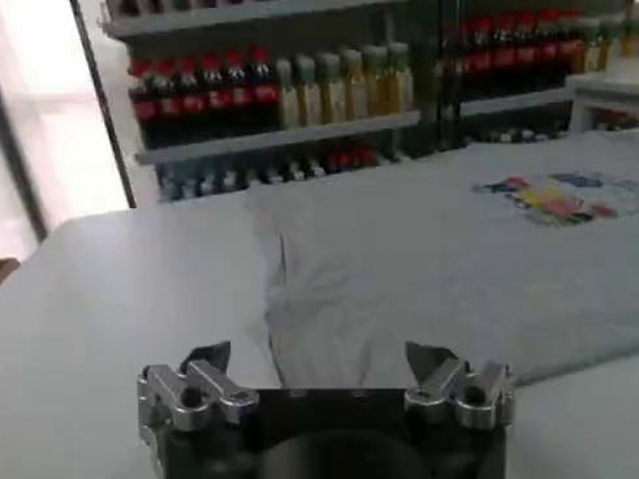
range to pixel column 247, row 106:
129 cm
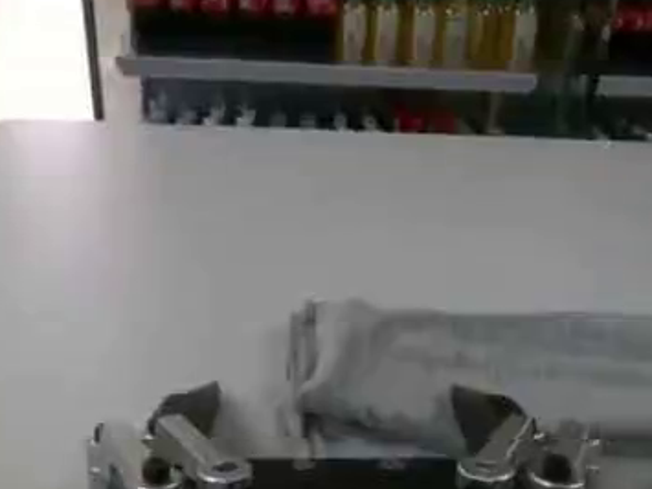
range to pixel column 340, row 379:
23 cm
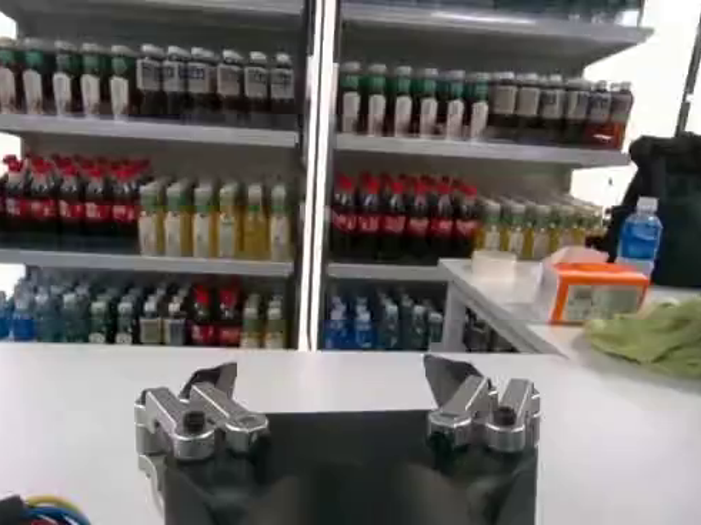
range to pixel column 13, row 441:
38 cm
